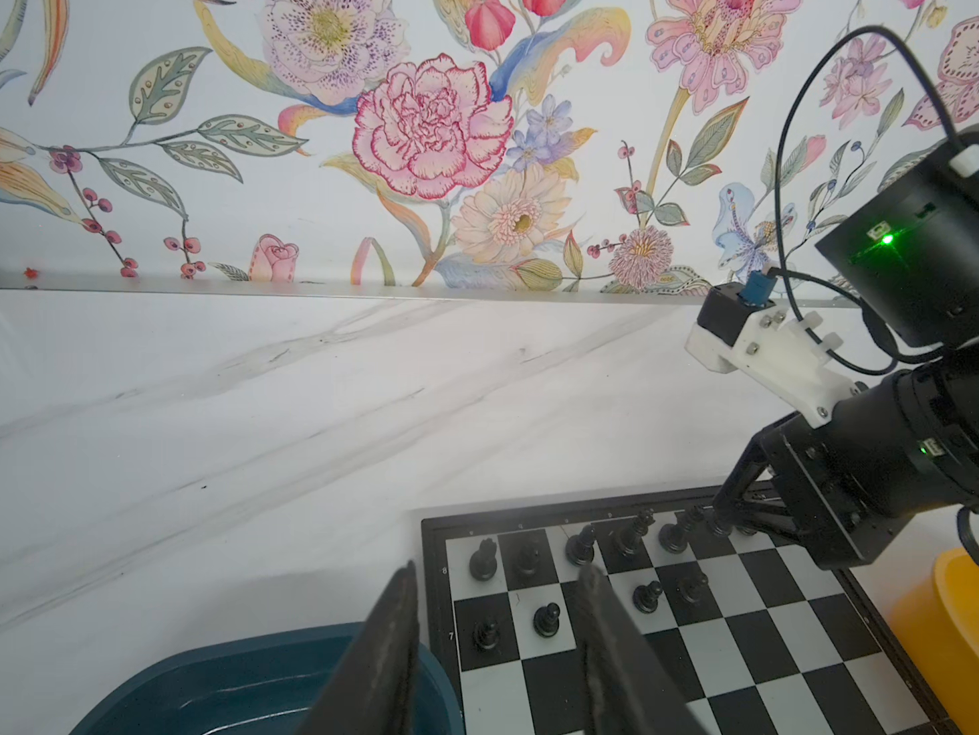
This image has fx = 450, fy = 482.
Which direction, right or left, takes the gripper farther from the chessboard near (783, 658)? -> Left.
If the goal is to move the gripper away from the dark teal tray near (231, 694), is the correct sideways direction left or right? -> Right.
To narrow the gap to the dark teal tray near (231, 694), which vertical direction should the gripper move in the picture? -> Down.
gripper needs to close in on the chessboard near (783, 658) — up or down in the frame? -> Down.
